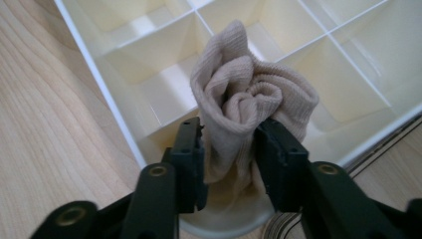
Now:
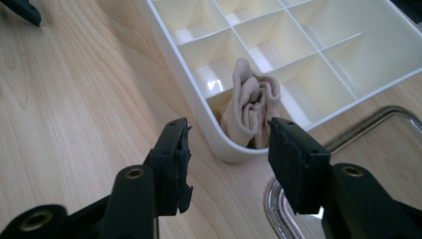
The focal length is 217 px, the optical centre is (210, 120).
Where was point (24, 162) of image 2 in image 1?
out of view
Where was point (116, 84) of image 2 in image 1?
[58, 103]
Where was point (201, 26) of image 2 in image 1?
[165, 9]
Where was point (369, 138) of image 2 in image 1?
[404, 147]
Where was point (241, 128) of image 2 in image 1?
moved
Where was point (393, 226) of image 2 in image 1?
on the gripper
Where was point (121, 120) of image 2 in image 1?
[67, 153]
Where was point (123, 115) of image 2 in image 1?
[69, 145]
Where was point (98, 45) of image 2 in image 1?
[31, 51]
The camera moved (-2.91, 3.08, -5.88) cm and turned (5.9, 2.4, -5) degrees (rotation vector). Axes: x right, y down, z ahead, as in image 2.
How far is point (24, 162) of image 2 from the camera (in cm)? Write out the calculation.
Same point in image 1: out of view, so can't triangulate
Depth ≈ 19.0 cm
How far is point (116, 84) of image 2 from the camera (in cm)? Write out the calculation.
Same point in image 1: (58, 103)
Lens distortion: small
With the camera's turn undone = (58, 103) rotated by (-5.9, -2.4, 5) degrees = (46, 111)
Disparity in x = 46 - 116 = -70 px
Pixels from centre = 46 - 210 = -164 px
Depth = (focal length · move right - pixels from centre · move ahead) / disparity = (217 · (-2.91) - (-164) · (-5.88)) / (-70) = (-631.47 - 964.32) / (-70) = -1595.79 / (-70) = 22.8 cm
